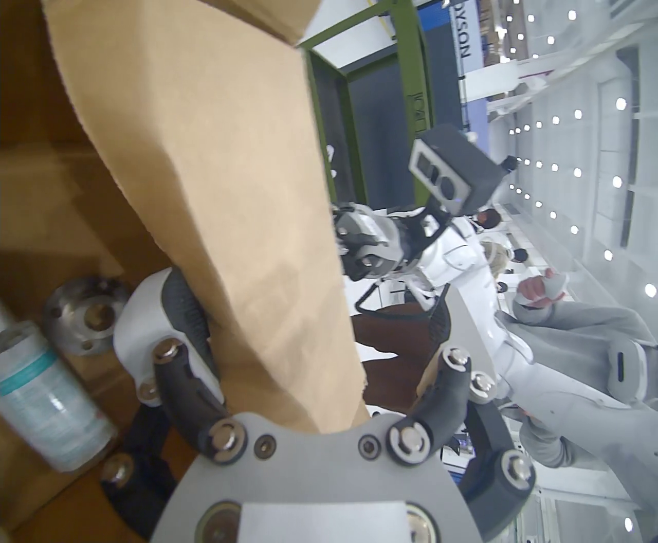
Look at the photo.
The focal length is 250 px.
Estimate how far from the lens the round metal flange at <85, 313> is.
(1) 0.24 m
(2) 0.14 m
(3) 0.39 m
(2) 0.14 m
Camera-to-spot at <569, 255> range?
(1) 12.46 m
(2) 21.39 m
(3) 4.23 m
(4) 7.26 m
(3) 4.23 m
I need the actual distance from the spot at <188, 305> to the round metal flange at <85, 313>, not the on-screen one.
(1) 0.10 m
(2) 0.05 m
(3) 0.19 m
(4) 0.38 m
(1) 0.10 m
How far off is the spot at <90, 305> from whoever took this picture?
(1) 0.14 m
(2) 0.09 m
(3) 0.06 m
(1) 0.14 m
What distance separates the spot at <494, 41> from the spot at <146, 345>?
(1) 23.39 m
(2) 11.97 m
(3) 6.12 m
(3) 6.12 m
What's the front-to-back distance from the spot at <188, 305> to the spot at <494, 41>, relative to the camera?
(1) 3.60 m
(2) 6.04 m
(1) 3.60 m
